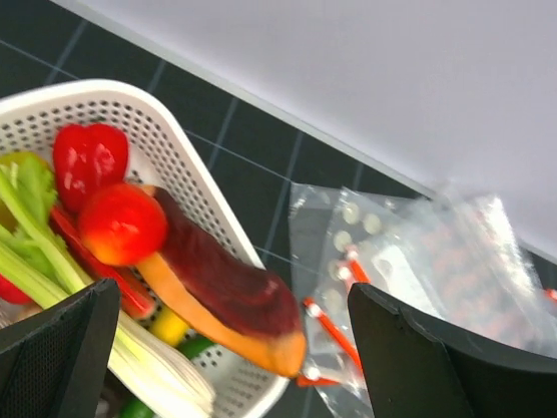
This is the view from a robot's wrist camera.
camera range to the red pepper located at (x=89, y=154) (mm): 371
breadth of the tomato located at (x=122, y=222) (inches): 2.8
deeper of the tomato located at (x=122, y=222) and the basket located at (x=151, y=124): basket
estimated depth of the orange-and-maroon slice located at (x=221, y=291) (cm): 37.0
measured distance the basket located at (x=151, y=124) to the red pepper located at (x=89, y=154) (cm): 7.2
